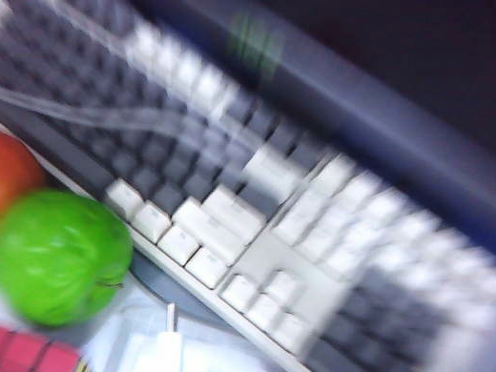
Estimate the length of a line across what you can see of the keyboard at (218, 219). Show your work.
Actual size: about 14.3 cm
Edge pixels: (170, 278), (298, 124)
Apparent size = sqrt((298 - 170)^2 + (278 - 124)^2) = 200 px
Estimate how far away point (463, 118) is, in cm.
27.5
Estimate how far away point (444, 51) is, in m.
0.281
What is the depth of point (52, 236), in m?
0.232
